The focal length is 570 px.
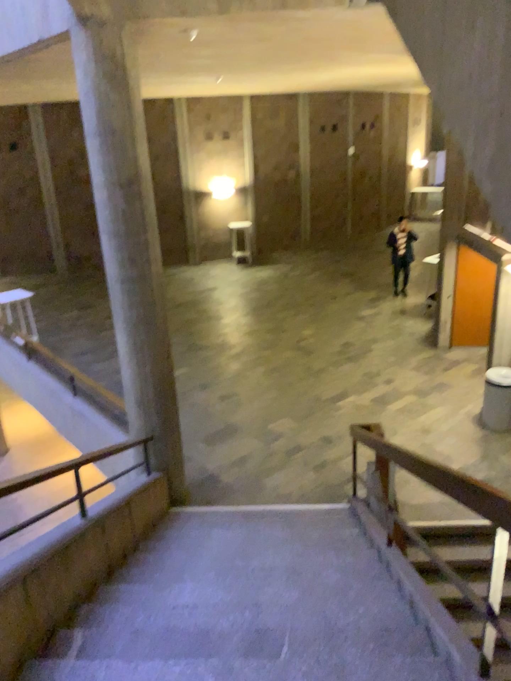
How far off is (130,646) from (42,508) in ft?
3.01

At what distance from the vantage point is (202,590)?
3371 millimetres

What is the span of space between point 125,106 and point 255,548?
3801 mm

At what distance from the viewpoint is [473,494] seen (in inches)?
88.5

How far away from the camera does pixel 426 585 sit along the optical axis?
10.0ft

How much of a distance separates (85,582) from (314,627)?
1422mm

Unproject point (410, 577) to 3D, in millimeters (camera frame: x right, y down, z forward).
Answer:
(914, 1437, 3328)

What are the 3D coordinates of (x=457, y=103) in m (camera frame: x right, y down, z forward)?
(1.03, -1.16, 2.87)

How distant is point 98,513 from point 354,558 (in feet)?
5.78

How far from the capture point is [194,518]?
497 cm

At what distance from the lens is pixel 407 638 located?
2672 millimetres

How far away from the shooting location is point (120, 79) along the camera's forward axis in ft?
15.8

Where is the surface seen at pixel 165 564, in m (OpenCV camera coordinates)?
(-0.61, 1.58, 3.86)

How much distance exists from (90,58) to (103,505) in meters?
3.51

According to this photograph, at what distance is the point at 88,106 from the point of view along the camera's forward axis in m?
4.73

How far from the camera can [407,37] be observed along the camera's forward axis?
389 cm

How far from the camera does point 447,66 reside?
2.95 m
